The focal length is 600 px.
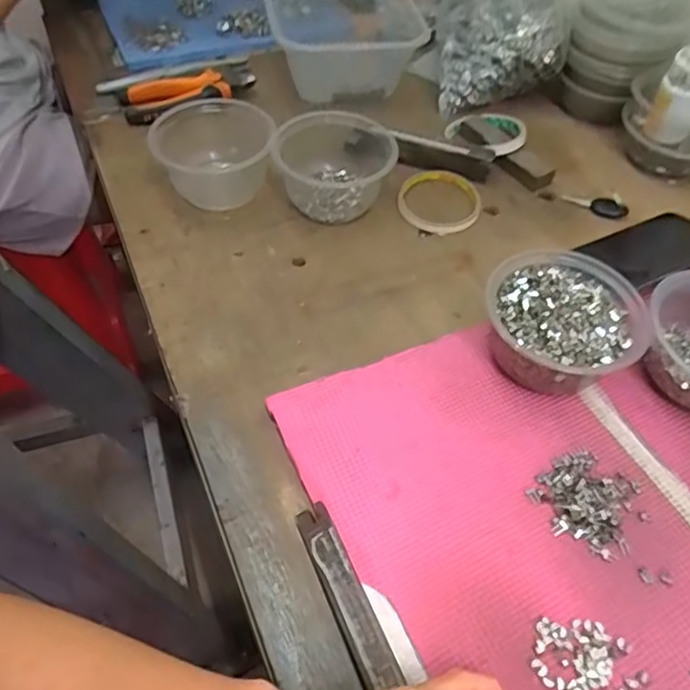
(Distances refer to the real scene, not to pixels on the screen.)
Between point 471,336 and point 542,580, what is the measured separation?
0.195m

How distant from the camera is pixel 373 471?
413 millimetres

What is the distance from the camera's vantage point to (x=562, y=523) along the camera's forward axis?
0.394 m

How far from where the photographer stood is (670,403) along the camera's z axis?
1.501ft

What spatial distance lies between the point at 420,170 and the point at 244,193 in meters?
0.190

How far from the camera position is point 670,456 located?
0.432m

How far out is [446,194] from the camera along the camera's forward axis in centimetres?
61.7

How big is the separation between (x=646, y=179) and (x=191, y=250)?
1.588 feet

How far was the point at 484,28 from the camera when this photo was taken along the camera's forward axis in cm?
69.0

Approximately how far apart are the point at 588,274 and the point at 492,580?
0.243 m

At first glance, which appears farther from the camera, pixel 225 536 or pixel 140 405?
pixel 140 405

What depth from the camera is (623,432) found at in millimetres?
442

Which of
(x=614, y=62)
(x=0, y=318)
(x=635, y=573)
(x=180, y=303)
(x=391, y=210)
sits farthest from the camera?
(x=0, y=318)

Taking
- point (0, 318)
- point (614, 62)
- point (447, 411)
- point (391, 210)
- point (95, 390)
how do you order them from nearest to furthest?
point (447, 411) → point (391, 210) → point (614, 62) → point (0, 318) → point (95, 390)

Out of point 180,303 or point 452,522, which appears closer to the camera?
point 452,522

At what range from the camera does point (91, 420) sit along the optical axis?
101.6 cm

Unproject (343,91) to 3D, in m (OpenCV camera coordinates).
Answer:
(-0.001, -0.296, 0.702)

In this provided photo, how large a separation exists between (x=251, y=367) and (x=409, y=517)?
17.0 centimetres

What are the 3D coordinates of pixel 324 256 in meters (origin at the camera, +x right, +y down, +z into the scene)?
(-0.019, -0.081, 0.552)

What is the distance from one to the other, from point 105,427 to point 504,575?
83.7cm

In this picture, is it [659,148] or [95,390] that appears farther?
[95,390]

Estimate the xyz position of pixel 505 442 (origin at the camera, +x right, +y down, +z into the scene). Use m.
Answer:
(0.114, 0.070, 0.430)

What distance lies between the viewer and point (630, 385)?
0.465m
